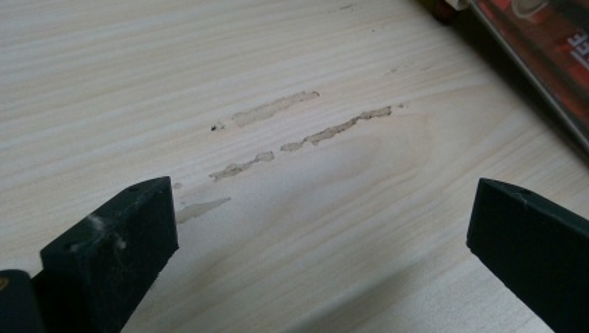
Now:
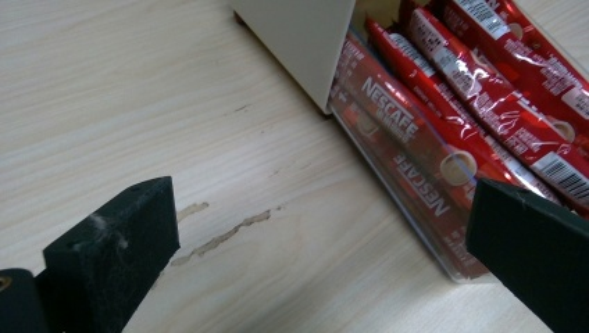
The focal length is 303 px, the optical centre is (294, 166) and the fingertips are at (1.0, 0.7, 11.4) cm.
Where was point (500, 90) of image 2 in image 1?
out of view
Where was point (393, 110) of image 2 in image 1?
out of view
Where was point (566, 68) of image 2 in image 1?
out of view
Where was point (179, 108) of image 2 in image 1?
[278, 1]
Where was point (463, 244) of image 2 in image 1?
out of view
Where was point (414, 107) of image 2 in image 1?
out of view
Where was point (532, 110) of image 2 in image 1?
out of view
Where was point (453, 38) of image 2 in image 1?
out of view
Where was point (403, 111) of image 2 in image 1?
out of view
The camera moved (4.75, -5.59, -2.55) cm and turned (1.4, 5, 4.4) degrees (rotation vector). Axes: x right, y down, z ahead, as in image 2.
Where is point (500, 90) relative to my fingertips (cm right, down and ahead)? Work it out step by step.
Match in image 1: out of view, so can't triangulate
Depth ≈ 15.4 cm
Right of the camera ≈ 10.6 cm
Down from the camera ≈ -4.0 cm
From the fingertips = (right, down, depth) − fingertips = (10.6, -4.0, 15.4) − (1.0, 0.7, 11.4) = (9.6, -4.7, 4.0) cm
Between the fingers? no
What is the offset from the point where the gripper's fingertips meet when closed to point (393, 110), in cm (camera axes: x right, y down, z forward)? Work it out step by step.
Match in image 1: out of view, so can't triangulate
Depth ≈ 15.1 cm
Right of the camera = (x − centre x) × depth / focal length = (393 − 294) × 15.1 / 303 = 4.9 cm
Down from the camera = (y − centre y) × depth / focal length = (110 − 166) × 15.1 / 303 = -2.8 cm
From the fingertips = (right, down, depth) − fingertips = (4.9, -2.8, 15.1) − (1.0, 0.7, 11.4) = (3.9, -3.5, 3.7) cm
Between the fingers? no
